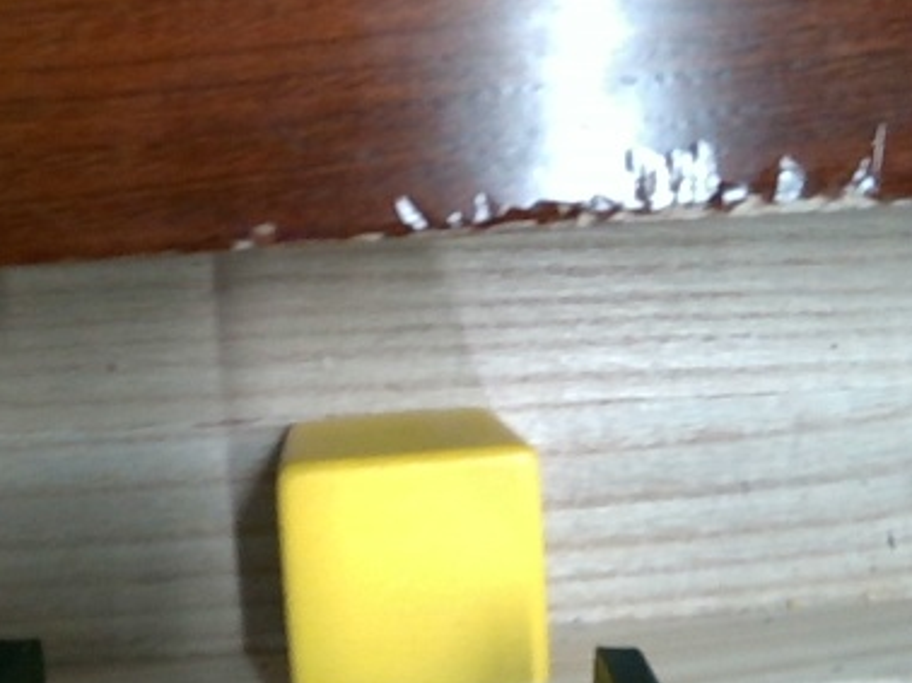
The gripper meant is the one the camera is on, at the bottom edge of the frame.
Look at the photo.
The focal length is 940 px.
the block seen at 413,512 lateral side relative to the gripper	right
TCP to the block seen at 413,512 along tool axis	2 cm
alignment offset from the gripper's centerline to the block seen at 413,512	2 cm right, then 2 cm up
